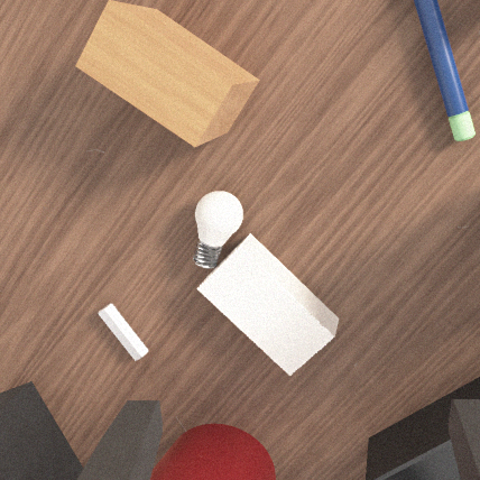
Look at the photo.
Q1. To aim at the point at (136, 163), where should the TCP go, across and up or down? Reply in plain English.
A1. Aiming the tool tip at the point at (136, 163) without moving forward requires 8.2 cm to the left and 0.5 cm up.

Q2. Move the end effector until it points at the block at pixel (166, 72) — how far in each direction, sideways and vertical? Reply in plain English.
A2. For the TCP to aim directly at the block at pixel (166, 72), the required in-plane correction is 5.3 cm to the left and 5.7 cm up.

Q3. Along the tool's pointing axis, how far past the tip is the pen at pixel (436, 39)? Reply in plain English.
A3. The gripper's remaining advance to be level with the pen at pixel (436, 39) is 13.8 cm.

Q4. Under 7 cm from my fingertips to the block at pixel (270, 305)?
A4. no

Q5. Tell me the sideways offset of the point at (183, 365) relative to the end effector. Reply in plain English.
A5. The left/right displacement of the point at (183, 365) relative to the tool tip is 6.7 cm to the left.

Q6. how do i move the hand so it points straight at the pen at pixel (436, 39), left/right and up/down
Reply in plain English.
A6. To face the pen at pixel (436, 39) head-on, the hand should translate 5.4 cm to the right and 6.5 cm up.

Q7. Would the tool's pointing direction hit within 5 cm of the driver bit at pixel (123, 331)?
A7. no

